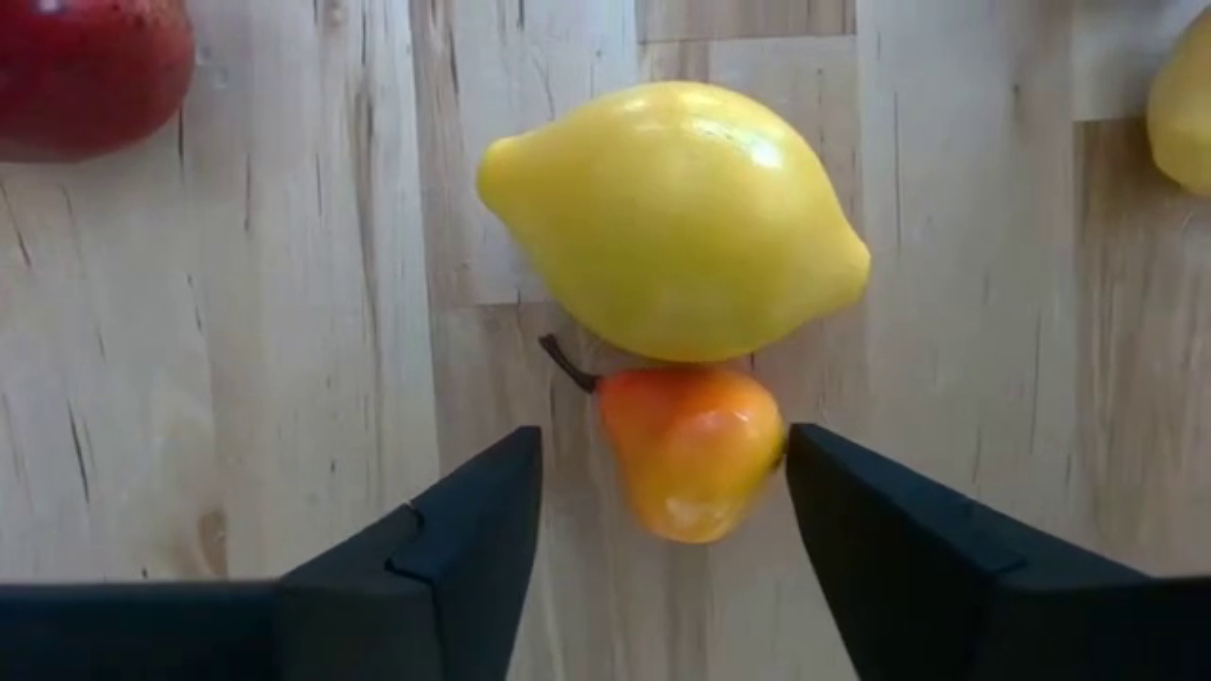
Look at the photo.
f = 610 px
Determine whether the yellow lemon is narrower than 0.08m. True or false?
true
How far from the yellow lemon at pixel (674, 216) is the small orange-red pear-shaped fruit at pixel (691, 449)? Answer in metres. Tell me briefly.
It's about 0.038m.
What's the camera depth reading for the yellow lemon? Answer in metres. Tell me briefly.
Looks like 0.090m.
